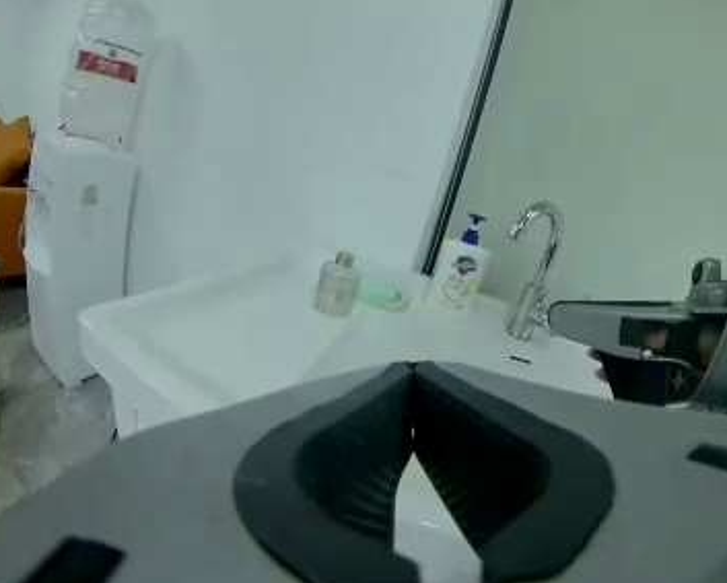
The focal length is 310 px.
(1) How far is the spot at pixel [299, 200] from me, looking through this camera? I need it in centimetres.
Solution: 73 cm
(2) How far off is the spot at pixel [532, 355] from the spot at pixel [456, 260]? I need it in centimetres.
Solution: 23 cm
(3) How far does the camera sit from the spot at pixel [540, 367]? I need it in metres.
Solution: 0.51 m
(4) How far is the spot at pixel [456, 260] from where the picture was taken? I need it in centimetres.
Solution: 55 cm
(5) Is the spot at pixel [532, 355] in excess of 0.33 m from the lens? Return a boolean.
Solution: true
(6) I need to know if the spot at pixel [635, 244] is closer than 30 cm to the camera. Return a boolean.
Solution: false
